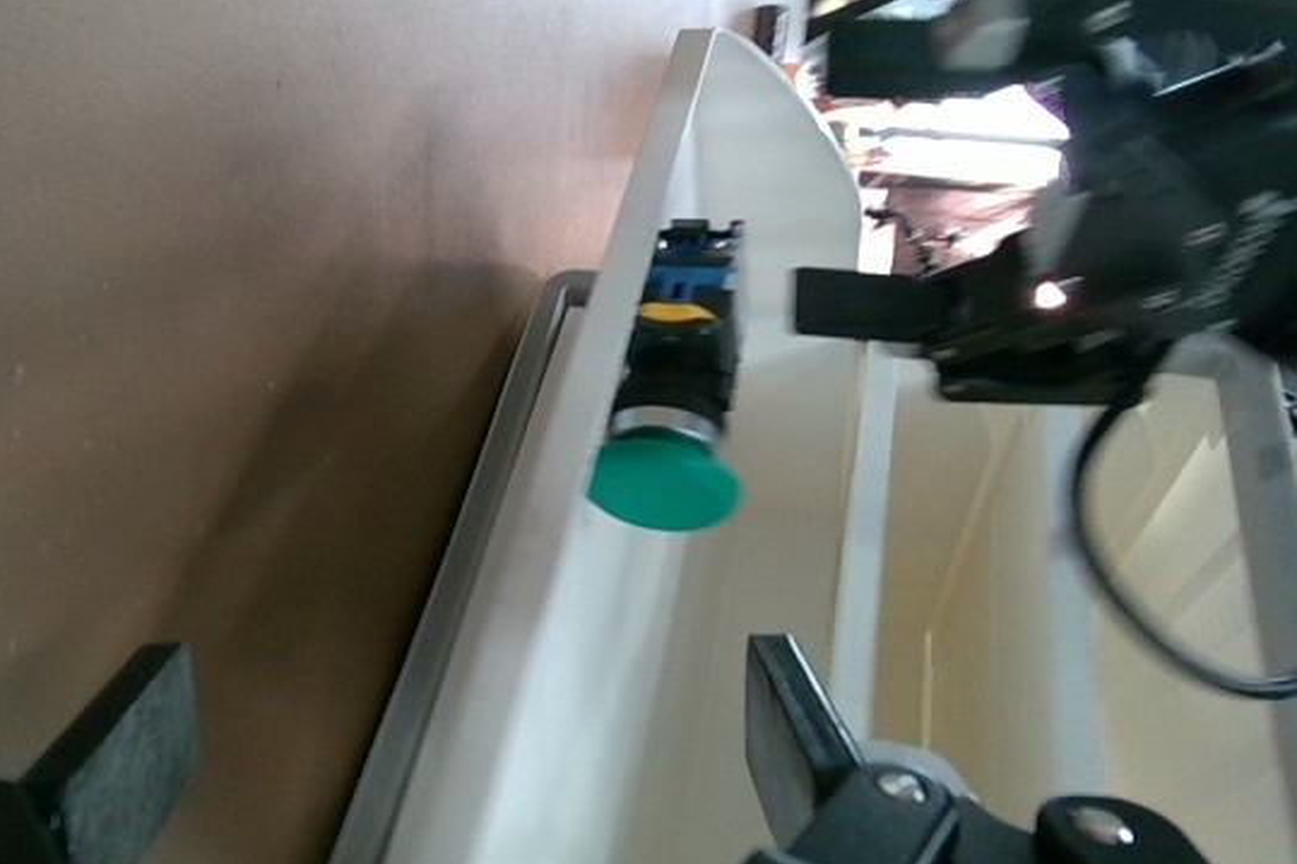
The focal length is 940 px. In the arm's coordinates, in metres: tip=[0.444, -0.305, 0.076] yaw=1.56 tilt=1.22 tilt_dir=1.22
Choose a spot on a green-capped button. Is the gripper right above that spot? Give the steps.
Green-capped button: at (672, 415)
Going straight down, the gripper lands at: (108, 557)
Error right in the picture ~ 0.075 m
Error up in the picture ~ 0.012 m
Picture right, in the arm's axes = (cos(yaw), sin(yaw)) = (cos(1.56), sin(1.56)) = (0.011, 1.000)
Picture up, in the arm's axes = (-sin(yaw), cos(yaw)) = (-1.000, 0.011)
Move = error right * picture right + error up * picture up = 0.075 * (0.011, 1.000) + 0.012 * (-1.000, 0.011) = (-0.011, 0.075) m
Goal = tip + move = (0.444, -0.305) + (-0.011, 0.075) = (0.433, -0.230) m
Length of the move = sqrt((-0.011)**2 + 0.075**2) = 0.076 m
Lined up (within 0.02 m)? 0.076 >= 0.02, so no
